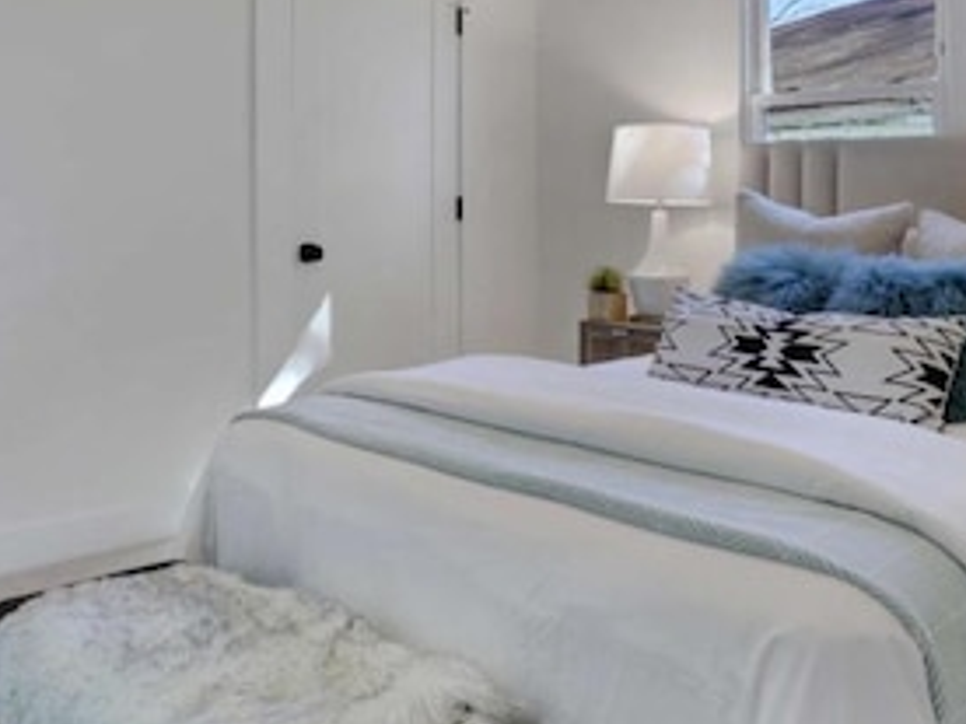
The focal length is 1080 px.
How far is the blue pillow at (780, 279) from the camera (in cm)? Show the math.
Edge pixels: (724, 266), (837, 284)
Real size ≈ 30.2 cm
Size in the image = √((837 − 724)² + (284 − 266)²) = 114 px
Depth = focal length × real size ÷ size in the image = 1080 × 30.2 ÷ 114 = 286.1 cm
